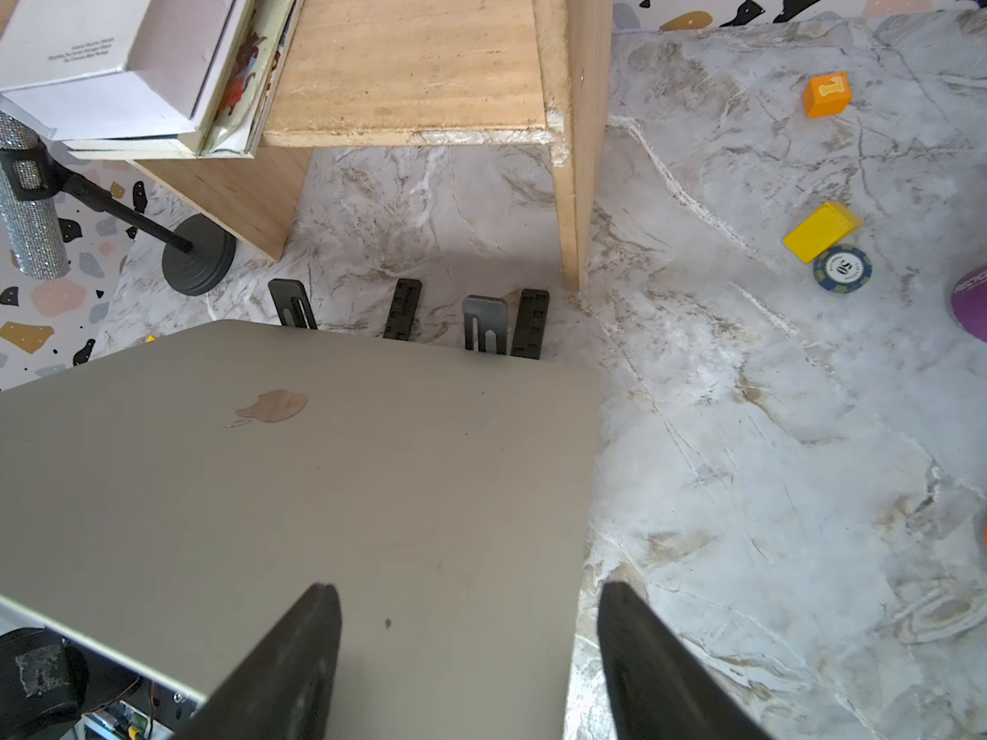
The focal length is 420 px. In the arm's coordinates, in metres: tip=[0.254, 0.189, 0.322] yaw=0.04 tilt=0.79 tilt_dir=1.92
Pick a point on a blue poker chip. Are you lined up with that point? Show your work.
Blue poker chip: at (844, 268)
Spot straight below the gripper: (495, 587)
Offset right in the picture ≈ 0.243 m
Offset up in the picture ≈ 0.205 m
Picture right, in the arm's axes = (cos(yaw), sin(yaw)) = (cos(0.04), sin(0.04)) = (0.999, 0.040)
Picture up, in the arm's axes = (-sin(yaw), cos(yaw)) = (-0.040, 0.999)
Move = offset right × picture right + offset up × picture up = 0.243 × (0.999, 0.040) + 0.205 × (-0.040, 0.999) = (0.235, 0.215) m
New position = tip + move = (0.254, 0.189) + (0.235, 0.215) = (0.489, 0.404) m
Distance to move = √(0.235² + 0.215²) = 0.319 m
Lined up (within 0.02 m)? 0.319 ≥ 0.02, so no
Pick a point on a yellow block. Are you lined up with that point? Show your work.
Yellow block: at (831, 222)
Spot straight below the gripper: (495, 587)
Offset right in the picture ≈ 0.232 m
Offset up in the picture ≈ 0.238 m
Picture right, in the arm's axes = (cos(yaw), sin(yaw)) = (cos(0.04), sin(0.04)) = (0.999, 0.040)
Picture up, in the arm's axes = (-sin(yaw), cos(yaw)) = (-0.040, 0.999)
Move = offset right × picture right + offset up × picture up = 0.232 × (0.999, 0.040) + 0.238 × (-0.040, 0.999) = (0.222, 0.247) m
New position = tip + move = (0.254, 0.189) + (0.222, 0.247) = (0.476, 0.436) m
Distance to move = √(0.222² + 0.247²) = 0.332 m
Lined up (within 0.02 m)? 0.332 ≥ 0.02, so no
